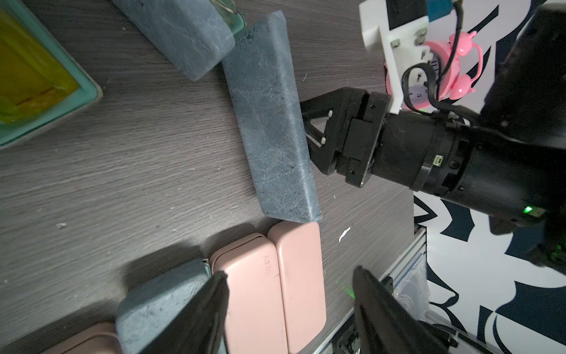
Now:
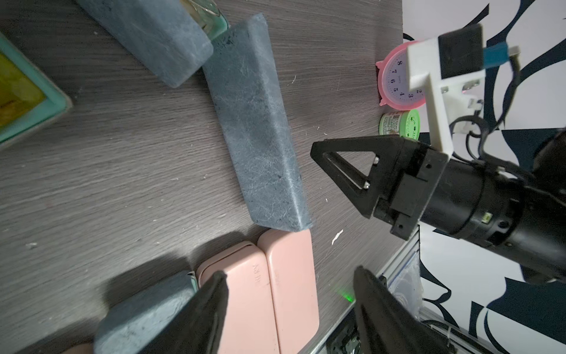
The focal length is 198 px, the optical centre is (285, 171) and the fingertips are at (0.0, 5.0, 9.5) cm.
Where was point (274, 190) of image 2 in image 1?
[286, 180]
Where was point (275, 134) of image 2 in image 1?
[290, 125]
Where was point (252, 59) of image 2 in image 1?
[271, 53]
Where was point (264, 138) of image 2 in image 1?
[278, 129]
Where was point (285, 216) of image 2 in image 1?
[296, 207]
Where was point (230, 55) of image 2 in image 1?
[250, 49]
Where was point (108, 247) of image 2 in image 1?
[129, 231]
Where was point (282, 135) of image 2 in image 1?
[296, 127]
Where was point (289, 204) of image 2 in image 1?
[301, 195]
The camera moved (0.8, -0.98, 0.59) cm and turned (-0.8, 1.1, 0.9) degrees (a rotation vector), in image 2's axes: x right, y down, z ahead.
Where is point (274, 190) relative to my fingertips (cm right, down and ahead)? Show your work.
Same point in image 1: (286, 180)
Lens distortion: small, but non-square pixels can throw off triangulation
Estimated depth ≈ 18.0 cm
Right of the camera = (x - centre x) * depth / focal length = (274 - 285) * 18.0 / 198 = -1.0 cm
Down from the camera = (y - centre y) * depth / focal length = (190 - 171) * 18.0 / 198 = 1.7 cm
From the fingertips = (right, down, depth) - fingertips = (-1.0, 1.7, 18.0) - (0.0, 5.0, 9.5) = (-1.0, -3.3, 8.5) cm
Is that point where the fingertips would close? no
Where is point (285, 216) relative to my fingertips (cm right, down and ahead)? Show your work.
Same point in image 1: (296, 207)
Lens distortion: small
With the camera's turn undone = (296, 207) rotated by (0.8, -1.1, -0.9) degrees = (293, 204)
Parallax in y = 204 - 216 = -12 px
Pixels from centre = 204 - 171 = 33 px
Depth = (focal length * move down - pixels from centre * move ahead) / parallax = (198 * (-0.98) - 33 * 0.59) / (-12) = (-194.04 - 19.47) / (-12) = -213.51 / (-12) = 17.8 cm
Right of the camera ≈ 0.0 cm
Down from the camera ≈ 3.8 cm
From the fingertips = (right, down, depth) - fingertips = (0.0, 3.8, 17.8) - (0.0, 5.0, 9.5) = (0.0, -1.2, 8.3) cm
Is that point where the fingertips would close? no
